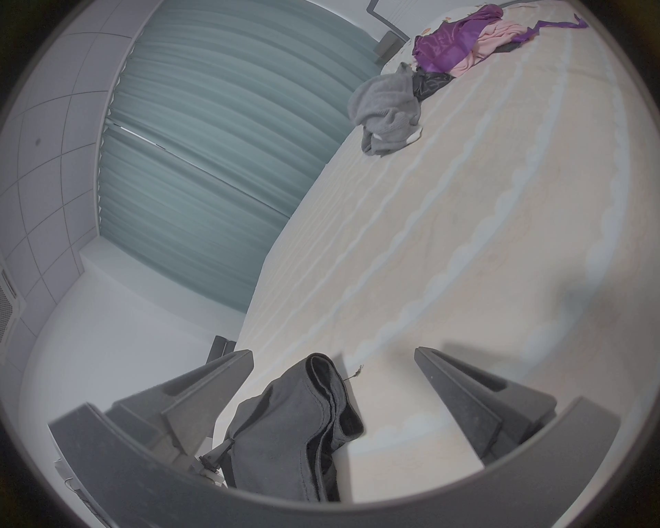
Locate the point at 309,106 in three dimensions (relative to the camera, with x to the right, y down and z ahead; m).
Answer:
(-0.147, -1.184, 1.057)

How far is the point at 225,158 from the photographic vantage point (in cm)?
122.1

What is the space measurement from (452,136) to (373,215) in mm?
152

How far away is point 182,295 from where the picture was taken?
191.1 centimetres

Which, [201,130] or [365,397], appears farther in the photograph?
[201,130]

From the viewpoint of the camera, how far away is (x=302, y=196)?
4.849 ft

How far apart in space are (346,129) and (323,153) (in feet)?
0.879

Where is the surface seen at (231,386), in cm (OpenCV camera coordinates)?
(-4.6, 5.7, 6.7)

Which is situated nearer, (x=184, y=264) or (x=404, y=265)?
(x=404, y=265)

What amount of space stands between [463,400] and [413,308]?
86 millimetres

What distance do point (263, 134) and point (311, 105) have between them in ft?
1.424

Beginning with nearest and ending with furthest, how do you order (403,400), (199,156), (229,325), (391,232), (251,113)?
(403,400)
(391,232)
(251,113)
(199,156)
(229,325)

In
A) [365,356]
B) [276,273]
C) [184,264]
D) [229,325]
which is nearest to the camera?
[365,356]

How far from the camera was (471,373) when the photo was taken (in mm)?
55

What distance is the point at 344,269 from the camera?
25.2cm

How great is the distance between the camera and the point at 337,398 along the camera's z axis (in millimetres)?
129

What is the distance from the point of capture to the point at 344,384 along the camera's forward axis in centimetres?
14.4

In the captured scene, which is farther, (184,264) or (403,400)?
(184,264)

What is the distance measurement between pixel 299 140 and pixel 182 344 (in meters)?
2.666

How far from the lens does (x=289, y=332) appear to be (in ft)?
1.027

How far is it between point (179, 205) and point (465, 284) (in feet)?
6.939

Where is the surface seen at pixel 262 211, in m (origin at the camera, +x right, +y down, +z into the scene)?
(-0.609, -0.479, 1.526)

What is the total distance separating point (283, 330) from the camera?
345mm
